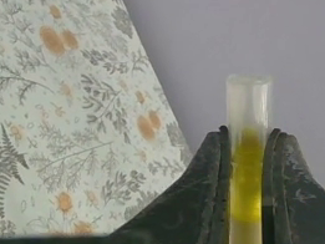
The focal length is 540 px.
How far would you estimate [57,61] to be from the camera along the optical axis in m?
0.66

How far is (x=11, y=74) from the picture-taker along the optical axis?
1.878ft

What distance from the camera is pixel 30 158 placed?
541 millimetres

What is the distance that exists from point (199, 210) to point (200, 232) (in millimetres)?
10

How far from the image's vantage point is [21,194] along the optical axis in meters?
0.51

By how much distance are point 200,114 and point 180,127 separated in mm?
41

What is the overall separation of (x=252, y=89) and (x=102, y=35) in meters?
0.66

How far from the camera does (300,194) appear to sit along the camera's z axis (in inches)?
3.68

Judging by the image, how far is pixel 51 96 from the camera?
24.08 inches

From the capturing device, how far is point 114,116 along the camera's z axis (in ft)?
2.32

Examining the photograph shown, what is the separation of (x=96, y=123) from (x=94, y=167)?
65mm

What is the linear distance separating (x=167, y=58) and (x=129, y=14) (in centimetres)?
9.5

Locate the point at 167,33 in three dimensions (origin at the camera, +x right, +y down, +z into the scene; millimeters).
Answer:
(11, -149, 901)

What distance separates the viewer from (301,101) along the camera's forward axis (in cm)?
81.2

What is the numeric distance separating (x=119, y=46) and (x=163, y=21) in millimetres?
127

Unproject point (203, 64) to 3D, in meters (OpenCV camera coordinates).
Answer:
(0.069, -0.095, 0.877)

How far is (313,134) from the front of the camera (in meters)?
0.81

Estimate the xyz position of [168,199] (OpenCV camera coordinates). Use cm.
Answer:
(0.1, 1.3, 9.5)
